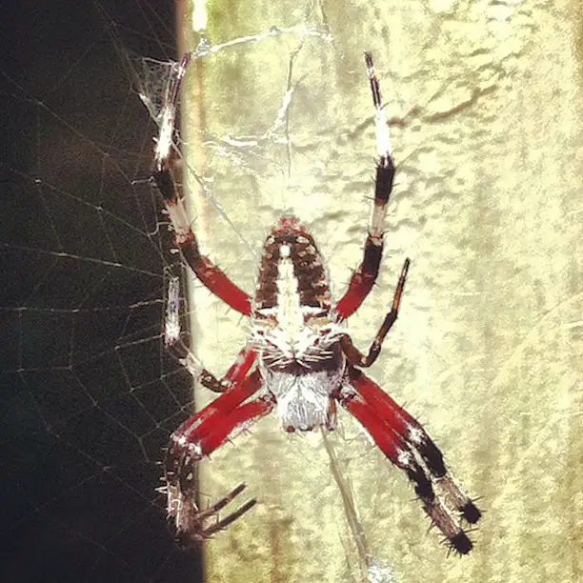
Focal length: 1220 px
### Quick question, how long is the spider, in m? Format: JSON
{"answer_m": 0.045}

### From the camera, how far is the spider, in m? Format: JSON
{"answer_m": 0.095}

